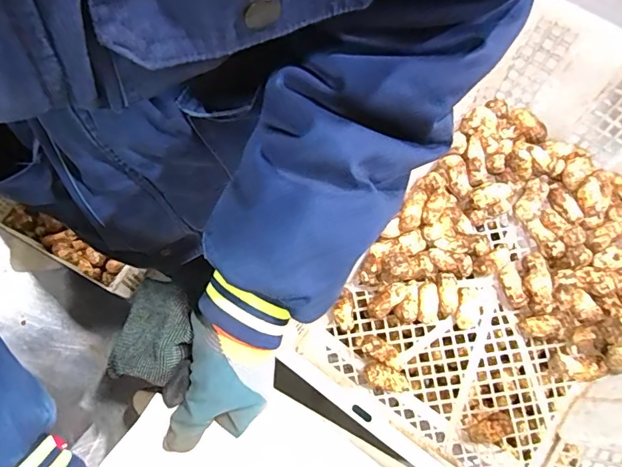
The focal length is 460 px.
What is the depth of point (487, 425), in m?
0.49
